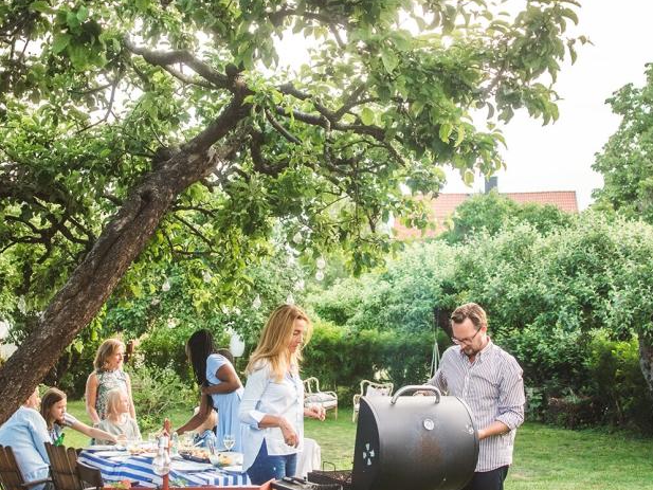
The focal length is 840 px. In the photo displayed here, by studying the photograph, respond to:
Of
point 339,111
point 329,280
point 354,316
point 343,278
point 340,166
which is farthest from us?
point 329,280

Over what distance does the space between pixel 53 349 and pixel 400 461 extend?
2.14 m

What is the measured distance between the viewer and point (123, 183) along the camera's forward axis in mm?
6832

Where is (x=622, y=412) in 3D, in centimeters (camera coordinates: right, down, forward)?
(556, 316, 1593)

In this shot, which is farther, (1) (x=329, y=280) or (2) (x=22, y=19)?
(1) (x=329, y=280)

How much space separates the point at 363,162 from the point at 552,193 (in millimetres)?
43437

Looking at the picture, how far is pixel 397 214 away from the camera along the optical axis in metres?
7.40

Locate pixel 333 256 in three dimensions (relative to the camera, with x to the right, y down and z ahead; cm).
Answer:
(6, 11, 797)

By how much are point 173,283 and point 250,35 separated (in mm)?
12867

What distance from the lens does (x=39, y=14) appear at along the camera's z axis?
4.17 m

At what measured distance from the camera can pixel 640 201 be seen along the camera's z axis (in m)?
28.0

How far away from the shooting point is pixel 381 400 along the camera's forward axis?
4233 mm

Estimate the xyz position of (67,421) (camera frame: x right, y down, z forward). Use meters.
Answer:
(-2.47, 1.68, 7.79)

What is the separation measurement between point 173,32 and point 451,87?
180 cm

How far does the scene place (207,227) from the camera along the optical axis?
317 inches

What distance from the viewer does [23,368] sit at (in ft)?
15.6

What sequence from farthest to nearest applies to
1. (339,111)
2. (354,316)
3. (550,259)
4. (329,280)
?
(329,280) > (354,316) > (550,259) > (339,111)

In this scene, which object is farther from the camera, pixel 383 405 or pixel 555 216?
pixel 555 216

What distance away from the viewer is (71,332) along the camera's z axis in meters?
4.91

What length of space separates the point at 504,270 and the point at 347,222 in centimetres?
1008

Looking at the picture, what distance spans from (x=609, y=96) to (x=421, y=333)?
15438 mm

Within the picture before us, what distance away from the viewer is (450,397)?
14.6ft

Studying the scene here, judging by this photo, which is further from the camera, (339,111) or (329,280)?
(329,280)
